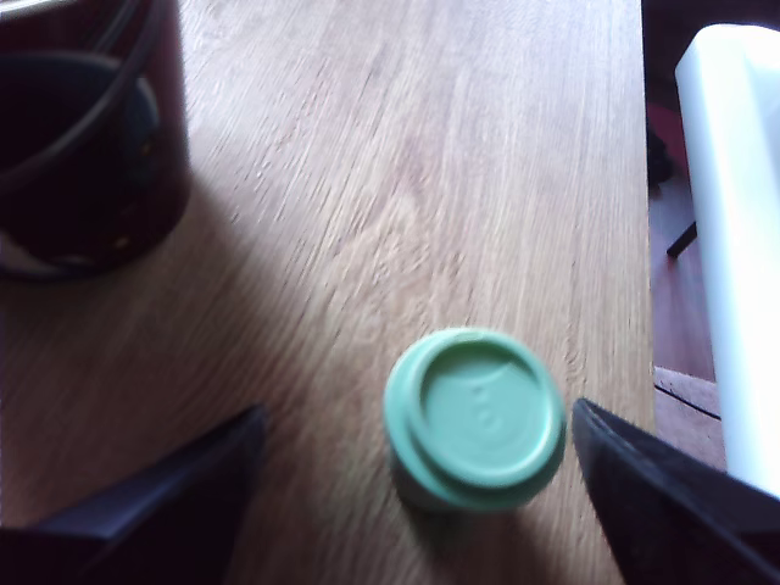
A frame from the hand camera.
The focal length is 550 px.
camera to the upright mint green capsule distance pls
A rough figure will do. Say it as you would aloud.
=> eleven centimetres
open gripper how much for the upright mint green capsule? A rough figure will do. Say it as you would aloud.
=> four centimetres
What's the z-distance of the wooden table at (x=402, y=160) from the camera? A rough figure will do. Say it as you would aloud.
=> twenty centimetres
